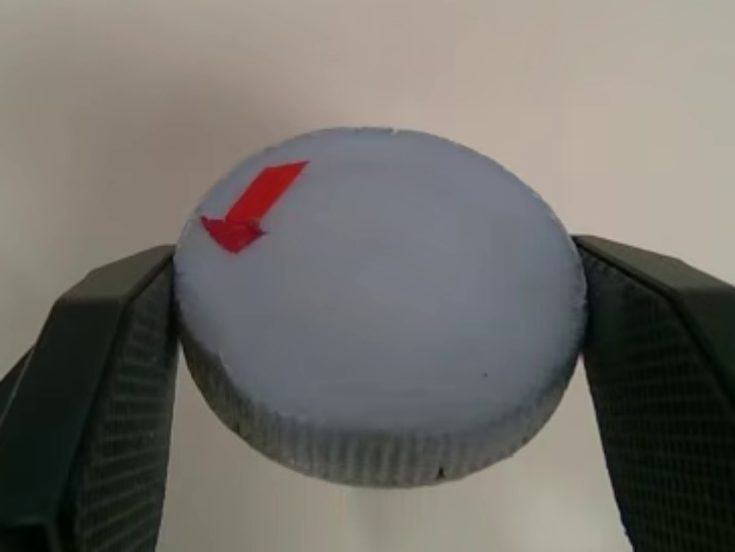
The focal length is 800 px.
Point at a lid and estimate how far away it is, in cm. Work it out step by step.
Position in the image: (383, 299)
Endpoints: (178, 307), (584, 307)
Size in pixels = 584 - 178 = 406 px
Actual size ≈ 4.6 cm
Distance from the camera = focal length · actual size / size in pixels = 800 · 4.6 / 406 = 9.1 cm
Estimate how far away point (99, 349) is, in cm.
7.0
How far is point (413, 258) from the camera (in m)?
0.090
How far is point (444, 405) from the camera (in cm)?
7.8
